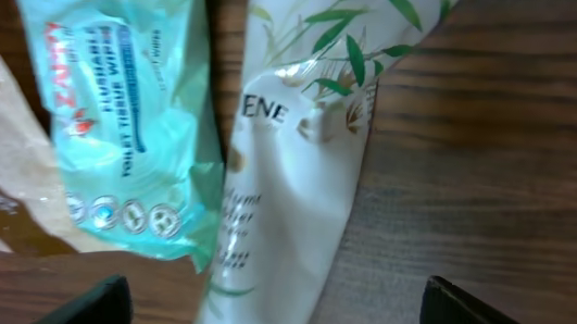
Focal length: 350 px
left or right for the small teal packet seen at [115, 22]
left
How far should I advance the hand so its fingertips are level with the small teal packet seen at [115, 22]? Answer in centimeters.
6.8
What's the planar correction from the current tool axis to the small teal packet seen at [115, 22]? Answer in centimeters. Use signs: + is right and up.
[-5.9, 6.6]
